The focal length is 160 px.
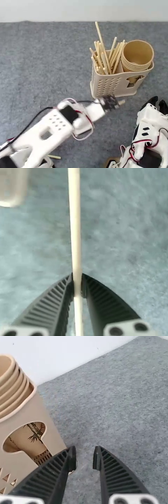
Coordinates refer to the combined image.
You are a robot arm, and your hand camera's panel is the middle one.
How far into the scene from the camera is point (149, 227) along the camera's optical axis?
0.157 m

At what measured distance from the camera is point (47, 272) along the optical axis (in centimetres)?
17.8

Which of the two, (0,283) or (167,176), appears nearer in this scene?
(167,176)

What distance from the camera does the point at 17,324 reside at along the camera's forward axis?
0.253 feet

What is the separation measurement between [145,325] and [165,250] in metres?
0.109

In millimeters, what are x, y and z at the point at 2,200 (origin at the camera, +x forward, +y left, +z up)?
(164, 84, 52)

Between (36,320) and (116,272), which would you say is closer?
(36,320)

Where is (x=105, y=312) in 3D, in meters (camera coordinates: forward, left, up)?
(0.088, -0.012, -0.034)

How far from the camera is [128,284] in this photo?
0.562ft

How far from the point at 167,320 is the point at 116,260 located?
8.9cm

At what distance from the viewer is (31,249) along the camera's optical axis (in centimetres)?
17.4

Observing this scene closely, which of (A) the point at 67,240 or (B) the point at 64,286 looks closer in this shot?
(B) the point at 64,286

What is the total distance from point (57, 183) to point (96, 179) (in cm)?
3.8

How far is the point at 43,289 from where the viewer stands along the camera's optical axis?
18.2 centimetres

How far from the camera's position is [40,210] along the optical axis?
164 mm

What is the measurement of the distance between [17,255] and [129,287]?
12.8 centimetres

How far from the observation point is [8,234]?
0.173m
